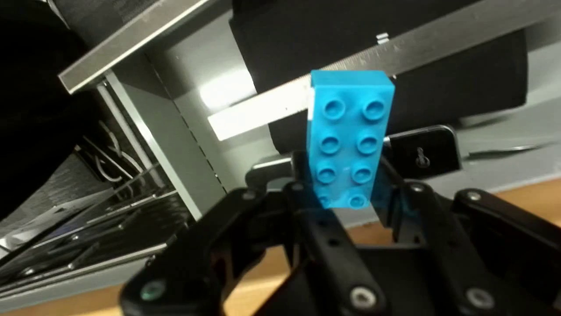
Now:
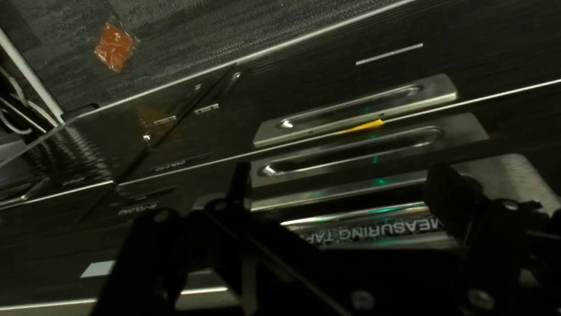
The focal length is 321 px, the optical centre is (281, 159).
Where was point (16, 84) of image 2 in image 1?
[114, 137]
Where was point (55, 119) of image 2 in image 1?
[142, 166]
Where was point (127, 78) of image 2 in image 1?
hidden
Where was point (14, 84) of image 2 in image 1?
[113, 138]
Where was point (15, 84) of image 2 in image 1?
[113, 137]
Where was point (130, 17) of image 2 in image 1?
hidden
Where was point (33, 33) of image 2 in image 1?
hidden
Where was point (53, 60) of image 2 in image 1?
hidden
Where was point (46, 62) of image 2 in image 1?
hidden
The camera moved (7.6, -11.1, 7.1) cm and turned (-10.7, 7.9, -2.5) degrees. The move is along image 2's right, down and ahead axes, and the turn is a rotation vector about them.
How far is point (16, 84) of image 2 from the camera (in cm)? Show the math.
Same point in image 1: (114, 137)
Lens distortion: small
With the camera's turn undone = (114, 137) rotated by (10.7, -7.9, 2.5) degrees = (48, 61)
Parallax in x = 48 - 16 = 32 px
Pixels from centre = 48 - 281 = -233 px
Depth = (focal length * move right - pixels from centre * move ahead) / parallax = (321 * 7.6 - (-233) * 7.1) / 32 = (2439.6 - (-1654.3)) / 32 = 4093.9 / 32 = 127.9 cm
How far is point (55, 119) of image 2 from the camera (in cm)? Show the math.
Same point in image 1: (142, 166)
Lens distortion: small
With the camera's turn undone = (142, 166) rotated by (10.7, -7.9, 2.5) degrees = (84, 96)
Parallax in x = 84 - 55 = 29 px
Pixels from centre = 84 - 281 = -197 px
Depth = (focal length * move right - pixels from centre * move ahead) / parallax = (321 * 7.6 - (-197) * 7.1) / 29 = (2439.6 - (-1398.7)) / 29 = 3838.3 / 29 = 132.4 cm
